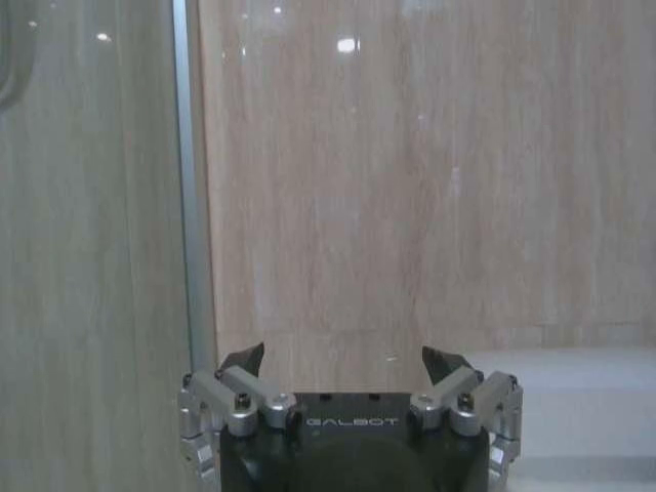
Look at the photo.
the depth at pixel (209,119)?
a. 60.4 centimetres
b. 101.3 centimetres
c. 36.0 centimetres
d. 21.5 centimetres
a
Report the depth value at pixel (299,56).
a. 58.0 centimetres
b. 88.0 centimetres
a
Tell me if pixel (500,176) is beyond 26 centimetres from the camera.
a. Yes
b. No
a
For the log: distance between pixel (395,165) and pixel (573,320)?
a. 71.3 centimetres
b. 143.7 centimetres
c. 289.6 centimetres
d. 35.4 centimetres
d
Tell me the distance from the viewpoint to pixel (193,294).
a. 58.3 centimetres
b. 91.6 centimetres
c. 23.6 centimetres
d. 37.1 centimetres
a
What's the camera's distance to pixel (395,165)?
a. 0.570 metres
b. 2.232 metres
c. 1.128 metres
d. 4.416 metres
a
